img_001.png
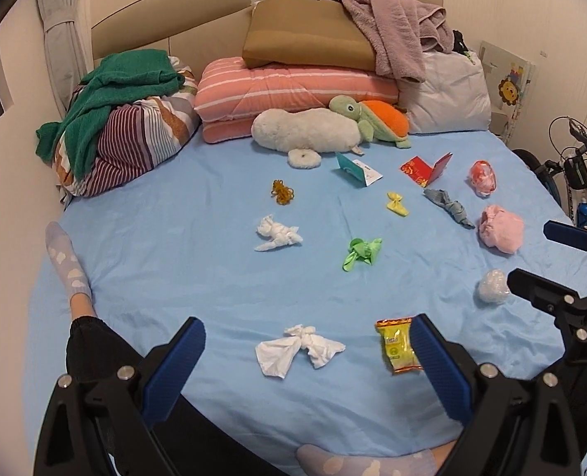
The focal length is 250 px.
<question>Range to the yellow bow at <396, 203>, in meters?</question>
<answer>0.511 meters</answer>
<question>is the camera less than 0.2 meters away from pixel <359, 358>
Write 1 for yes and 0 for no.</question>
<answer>0</answer>
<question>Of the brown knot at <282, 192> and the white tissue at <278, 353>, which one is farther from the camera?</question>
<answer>the brown knot</answer>
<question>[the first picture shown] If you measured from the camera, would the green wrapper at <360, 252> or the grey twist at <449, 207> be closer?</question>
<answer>the green wrapper</answer>
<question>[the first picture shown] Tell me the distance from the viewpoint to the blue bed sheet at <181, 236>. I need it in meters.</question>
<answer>0.504 meters</answer>
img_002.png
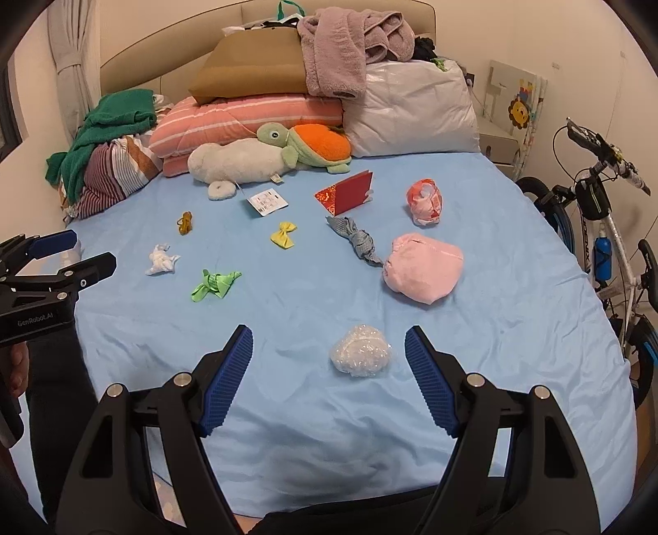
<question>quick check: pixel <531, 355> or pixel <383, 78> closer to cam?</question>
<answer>pixel <531, 355></answer>
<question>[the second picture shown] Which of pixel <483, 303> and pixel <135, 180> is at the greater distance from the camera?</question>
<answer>pixel <135, 180></answer>
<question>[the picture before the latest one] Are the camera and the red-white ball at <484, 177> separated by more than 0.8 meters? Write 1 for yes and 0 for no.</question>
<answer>0</answer>
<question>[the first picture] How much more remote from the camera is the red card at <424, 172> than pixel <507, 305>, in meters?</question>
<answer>0.236 meters</answer>
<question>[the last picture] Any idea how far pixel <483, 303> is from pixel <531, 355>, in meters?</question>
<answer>0.128 meters</answer>
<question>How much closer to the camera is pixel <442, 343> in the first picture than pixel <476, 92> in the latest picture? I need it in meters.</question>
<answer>0.989 meters</answer>
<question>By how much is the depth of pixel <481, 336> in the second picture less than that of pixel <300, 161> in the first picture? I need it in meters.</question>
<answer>0.269 meters</answer>
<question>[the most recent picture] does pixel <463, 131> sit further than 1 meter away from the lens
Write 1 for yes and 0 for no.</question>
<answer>0</answer>
